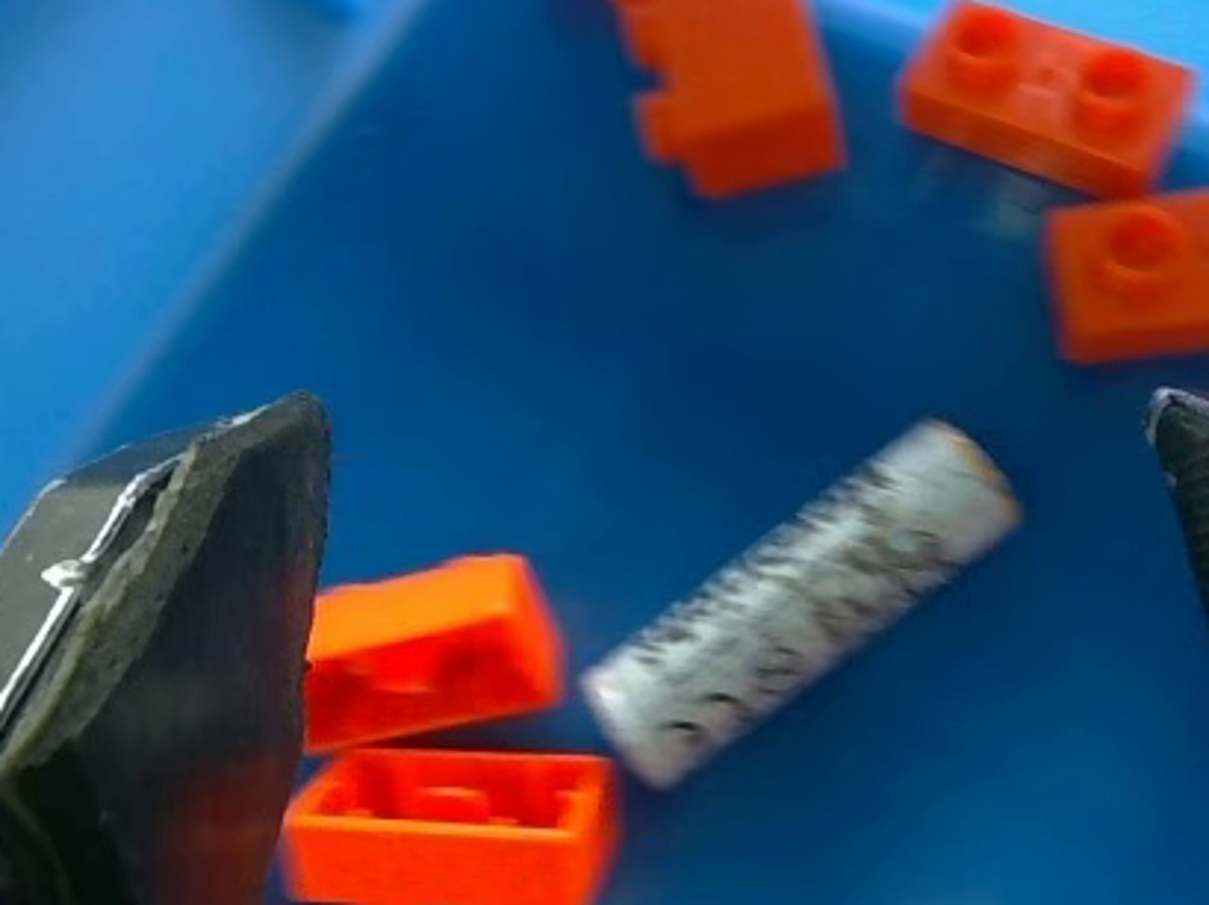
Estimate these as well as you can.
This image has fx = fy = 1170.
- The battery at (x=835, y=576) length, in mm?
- End to end, the battery at (x=835, y=576) spans about 47 millimetres.
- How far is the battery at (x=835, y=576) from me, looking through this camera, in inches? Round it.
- In this image, the depth of the battery at (x=835, y=576) is roughly 5 inches.
